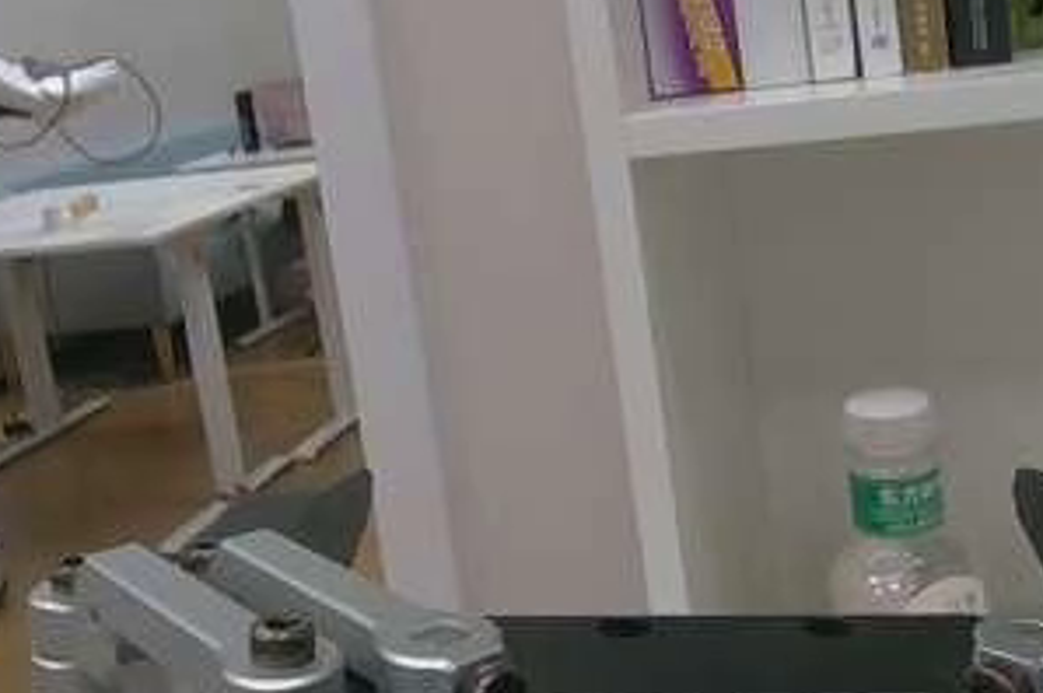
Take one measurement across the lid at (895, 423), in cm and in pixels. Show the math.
Physical span ≈ 4.0 cm
Edge pixels: (845, 423), (936, 423)
Span in the image = 936 - 845 = 91 px
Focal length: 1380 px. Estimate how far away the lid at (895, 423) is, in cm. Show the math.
Distance = focal length * physical span / span in the image = 1380 * 4.0 / 91 = 60.7 cm
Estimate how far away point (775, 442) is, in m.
0.850
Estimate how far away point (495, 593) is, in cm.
91.7
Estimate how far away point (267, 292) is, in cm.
516.5
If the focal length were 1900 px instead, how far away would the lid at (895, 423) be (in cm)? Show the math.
Distance = focal length * physical span / span in the image = 1900 * 4.0 / 91 = 83.5 cm
